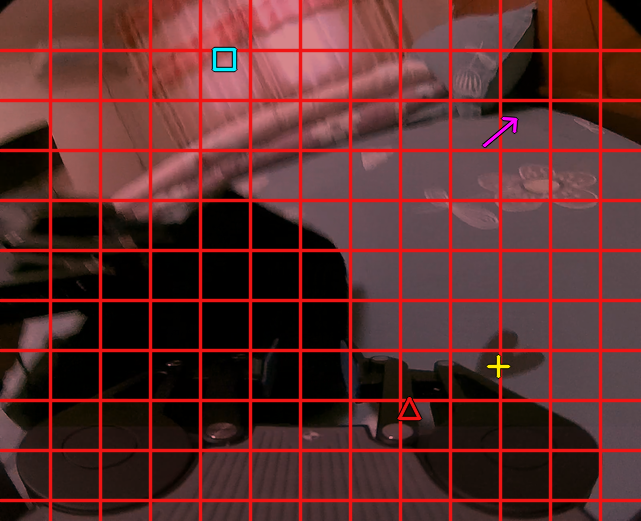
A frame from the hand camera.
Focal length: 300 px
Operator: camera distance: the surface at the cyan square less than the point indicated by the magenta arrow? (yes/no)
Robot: no
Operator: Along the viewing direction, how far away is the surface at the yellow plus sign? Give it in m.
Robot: 0.14 metres
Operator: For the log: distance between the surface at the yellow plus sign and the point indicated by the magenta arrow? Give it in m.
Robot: 0.65 metres
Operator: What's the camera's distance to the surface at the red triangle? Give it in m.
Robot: 0.06 metres
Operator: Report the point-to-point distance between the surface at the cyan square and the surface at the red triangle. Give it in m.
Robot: 2.65 metres
